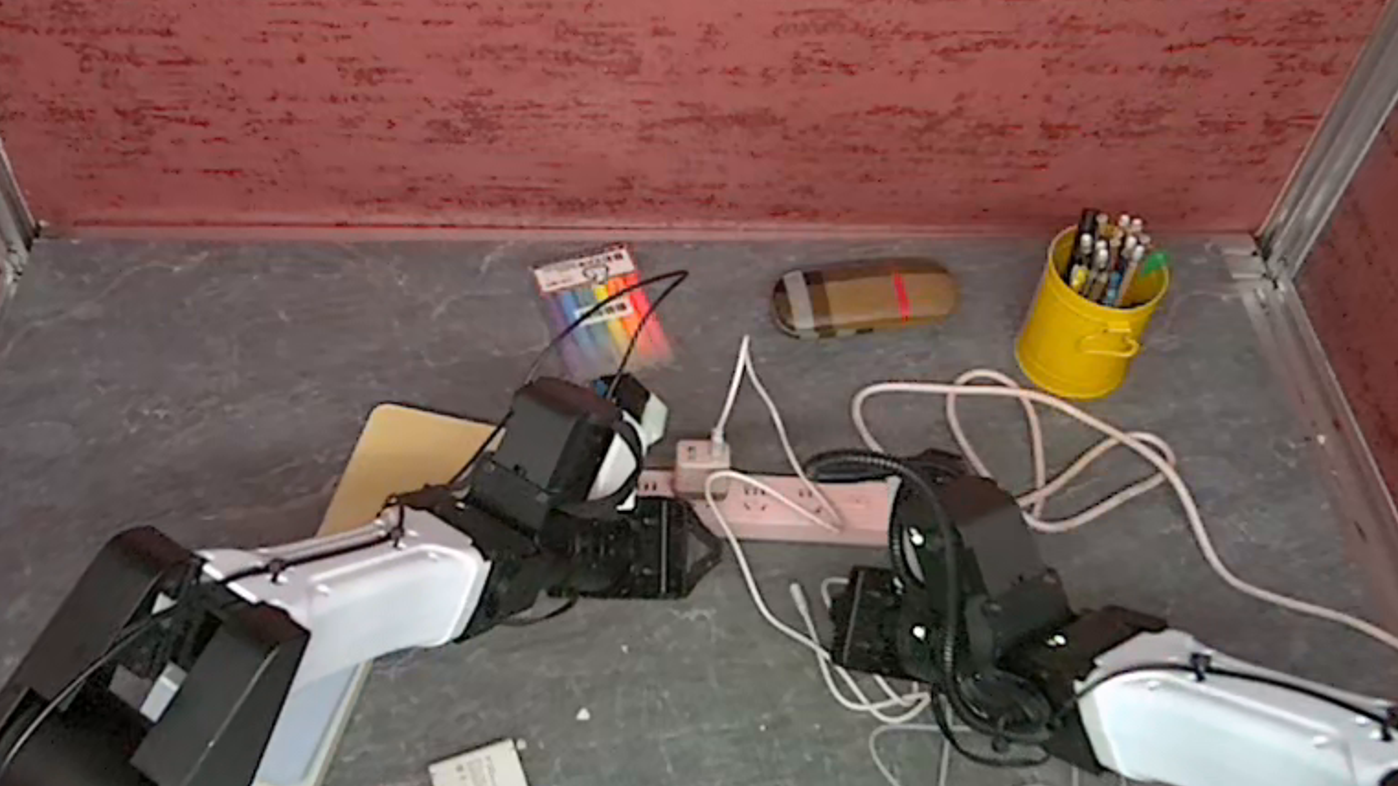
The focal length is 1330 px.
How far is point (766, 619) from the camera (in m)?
0.99
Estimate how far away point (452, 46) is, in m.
1.10
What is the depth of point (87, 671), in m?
0.52
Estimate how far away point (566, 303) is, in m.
1.17
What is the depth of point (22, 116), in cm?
117.0
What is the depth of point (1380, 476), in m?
1.13
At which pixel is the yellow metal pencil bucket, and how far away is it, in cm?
(1073, 344), 107.0 cm
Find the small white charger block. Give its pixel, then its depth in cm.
(482, 785), 88.2 cm
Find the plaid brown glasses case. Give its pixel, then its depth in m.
(807, 302), 1.144 m
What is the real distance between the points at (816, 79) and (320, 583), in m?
0.71
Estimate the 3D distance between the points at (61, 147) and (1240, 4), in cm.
101.3
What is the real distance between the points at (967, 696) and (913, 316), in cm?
49.5
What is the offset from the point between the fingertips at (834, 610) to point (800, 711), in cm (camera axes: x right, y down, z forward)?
-2.3, 7.4, 1.1
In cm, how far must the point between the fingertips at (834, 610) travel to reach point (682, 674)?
12.0
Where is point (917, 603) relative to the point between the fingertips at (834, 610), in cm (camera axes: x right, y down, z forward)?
2.9, -2.7, -12.0
